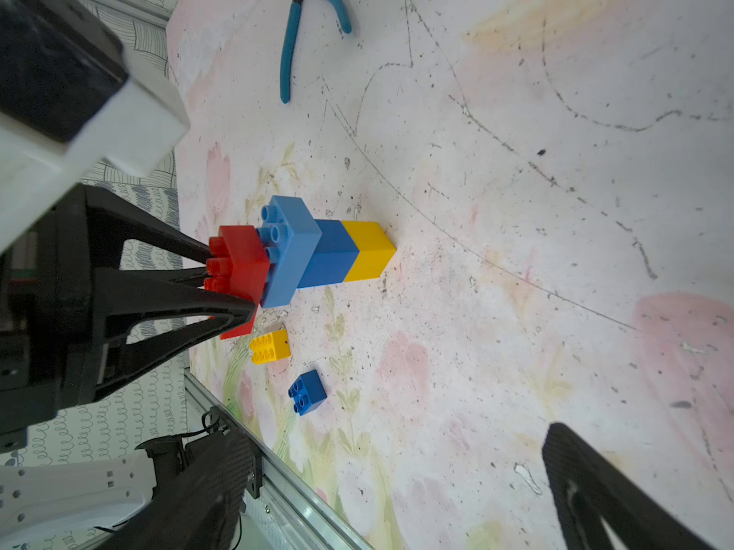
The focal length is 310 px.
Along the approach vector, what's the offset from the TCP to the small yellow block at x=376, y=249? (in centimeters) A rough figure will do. Approximately 15cm
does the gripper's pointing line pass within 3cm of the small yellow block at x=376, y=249 Yep
